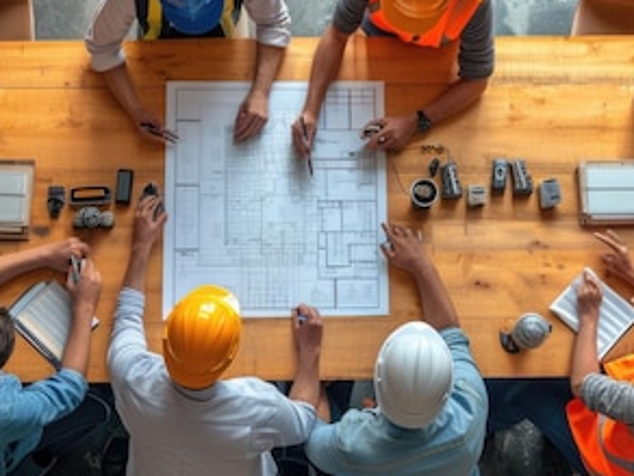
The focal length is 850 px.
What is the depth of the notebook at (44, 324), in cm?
248.8
